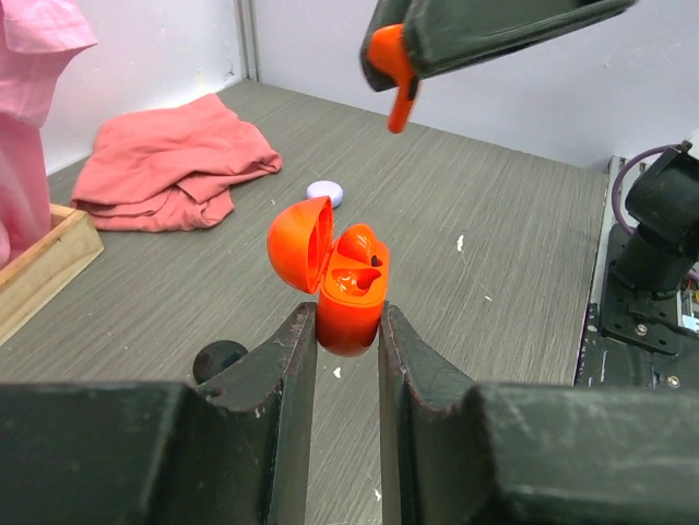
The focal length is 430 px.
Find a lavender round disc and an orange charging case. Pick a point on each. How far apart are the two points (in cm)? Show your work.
Lavender round disc: at (323, 186), depth ~ 56.4 cm
Orange charging case: at (347, 267), depth ~ 13.7 cm
Difference in the image plane ~ 10.8 cm
Depth difference = 56.4 - 13.7 = 42.7 cm
Straight-line distance = sqrt(difference in the image plane**2 + depth difference**2) = sqrt(10.8**2 + 42.7**2) = 44.0 cm
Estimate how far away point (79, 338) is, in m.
0.40
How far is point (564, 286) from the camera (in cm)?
47.4
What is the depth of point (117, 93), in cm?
67.6
